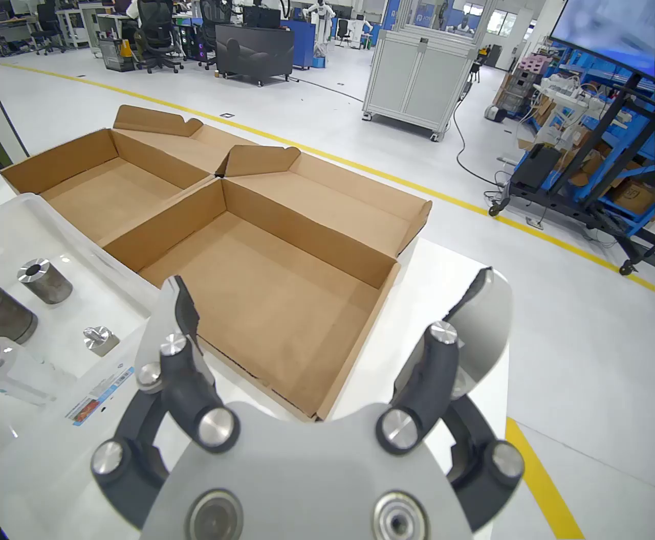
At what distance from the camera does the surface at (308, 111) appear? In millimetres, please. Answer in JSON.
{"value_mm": 2915}
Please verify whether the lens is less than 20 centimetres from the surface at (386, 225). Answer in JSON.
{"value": false}
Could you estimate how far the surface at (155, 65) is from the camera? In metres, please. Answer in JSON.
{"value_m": 3.616}
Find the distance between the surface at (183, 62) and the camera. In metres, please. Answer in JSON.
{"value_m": 4.091}
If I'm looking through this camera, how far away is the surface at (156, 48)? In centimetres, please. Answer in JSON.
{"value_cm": 344.6}
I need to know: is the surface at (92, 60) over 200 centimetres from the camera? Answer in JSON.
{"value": true}
